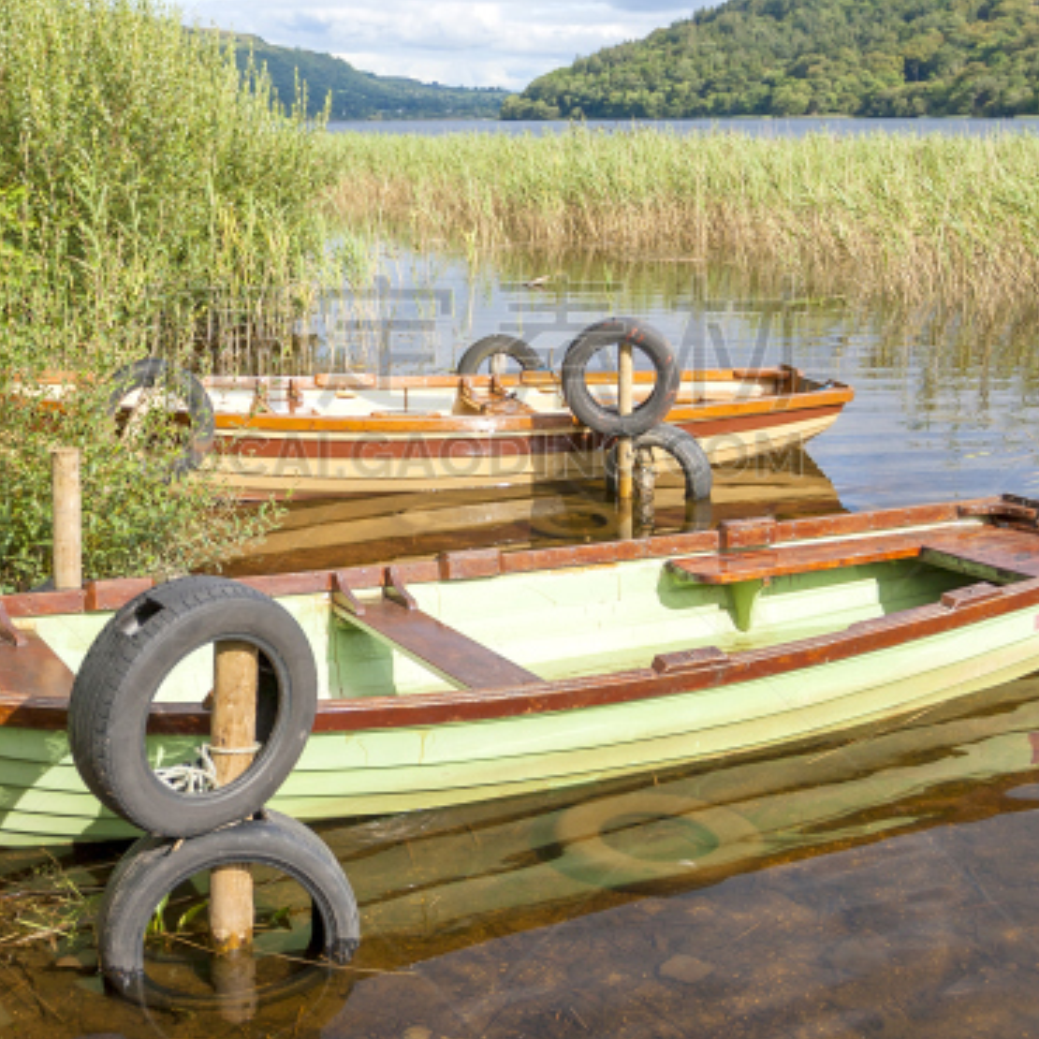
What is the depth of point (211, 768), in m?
4.672
